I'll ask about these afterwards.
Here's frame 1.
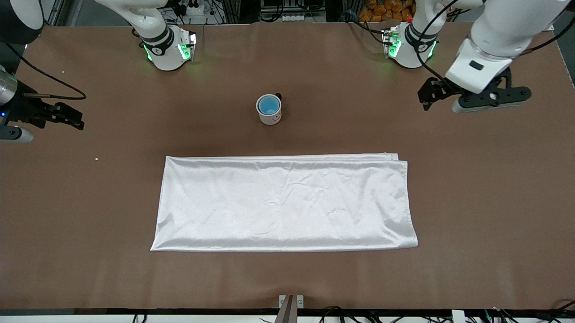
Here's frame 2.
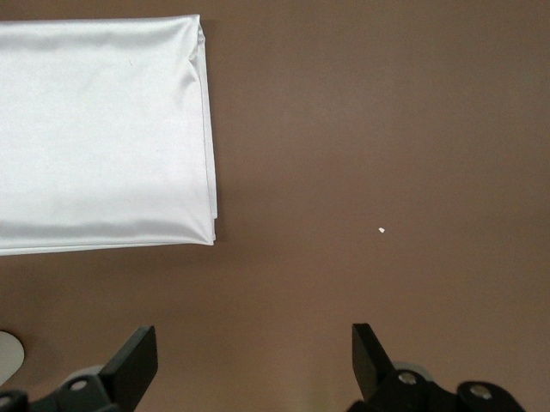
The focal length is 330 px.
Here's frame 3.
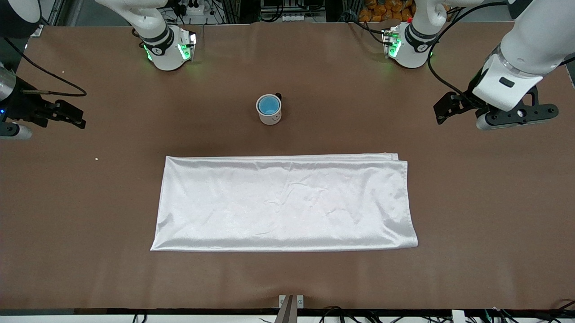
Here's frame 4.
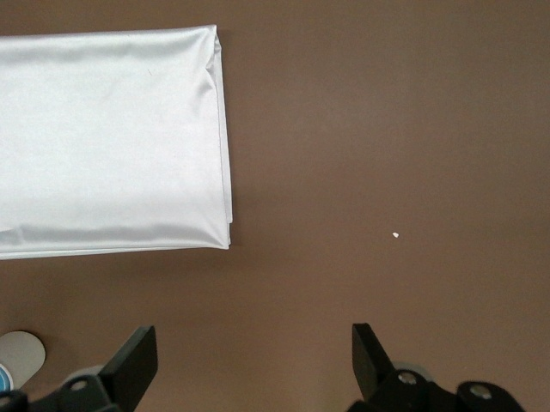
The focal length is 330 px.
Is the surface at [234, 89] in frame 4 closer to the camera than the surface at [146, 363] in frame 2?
Nope.
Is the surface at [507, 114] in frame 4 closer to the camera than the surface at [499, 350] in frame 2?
Yep.
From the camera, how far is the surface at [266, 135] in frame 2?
53.1cm.
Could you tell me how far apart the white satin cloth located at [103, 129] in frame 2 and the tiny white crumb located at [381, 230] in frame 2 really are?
47.8cm.
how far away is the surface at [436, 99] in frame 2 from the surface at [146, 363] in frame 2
55.5cm.
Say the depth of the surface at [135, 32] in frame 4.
50.6cm.
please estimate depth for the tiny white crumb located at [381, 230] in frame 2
56.6cm.
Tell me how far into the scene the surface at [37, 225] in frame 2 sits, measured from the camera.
53.5cm.
